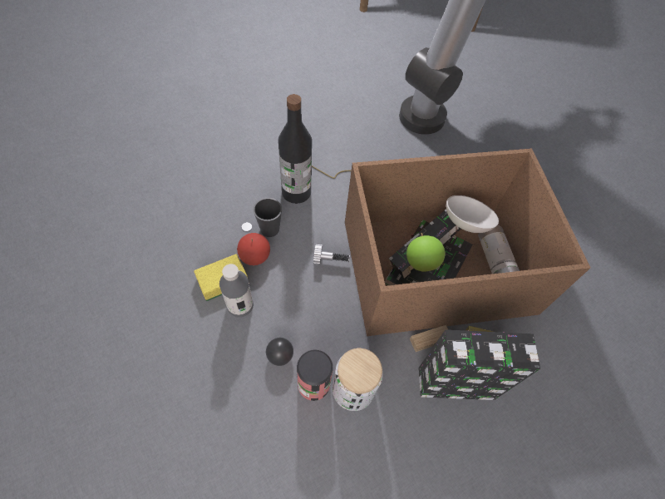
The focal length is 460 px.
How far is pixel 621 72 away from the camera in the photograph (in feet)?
4.963

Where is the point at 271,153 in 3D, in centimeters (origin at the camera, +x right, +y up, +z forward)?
(-16.6, 26.1, 125.6)

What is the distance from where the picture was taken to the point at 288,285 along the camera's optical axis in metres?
1.052

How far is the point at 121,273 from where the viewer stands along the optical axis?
1.047 meters

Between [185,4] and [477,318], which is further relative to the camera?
[185,4]

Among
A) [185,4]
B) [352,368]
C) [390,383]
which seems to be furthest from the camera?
[185,4]

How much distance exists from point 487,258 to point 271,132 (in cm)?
67.3

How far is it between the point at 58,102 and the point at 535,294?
4.432 ft

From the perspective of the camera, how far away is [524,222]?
1052 mm

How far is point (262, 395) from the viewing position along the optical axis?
3.029 ft

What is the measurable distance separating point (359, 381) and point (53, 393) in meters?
0.605

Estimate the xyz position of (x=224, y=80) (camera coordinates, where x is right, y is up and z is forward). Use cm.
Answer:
(-32.6, 51.3, 139.8)

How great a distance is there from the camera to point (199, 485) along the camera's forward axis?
2.742 feet

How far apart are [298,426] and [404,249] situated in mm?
433

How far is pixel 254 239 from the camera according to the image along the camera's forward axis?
1031 millimetres

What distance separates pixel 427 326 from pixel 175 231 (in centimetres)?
63.0

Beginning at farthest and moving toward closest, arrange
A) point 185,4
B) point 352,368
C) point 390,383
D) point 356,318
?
1. point 185,4
2. point 356,318
3. point 390,383
4. point 352,368

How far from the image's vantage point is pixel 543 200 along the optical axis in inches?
38.16

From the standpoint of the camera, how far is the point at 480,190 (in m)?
1.102

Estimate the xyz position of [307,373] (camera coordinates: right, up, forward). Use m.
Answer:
(-0.044, -0.222, 0.828)

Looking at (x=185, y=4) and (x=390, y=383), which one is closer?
(x=390, y=383)

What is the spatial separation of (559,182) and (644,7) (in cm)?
102.2
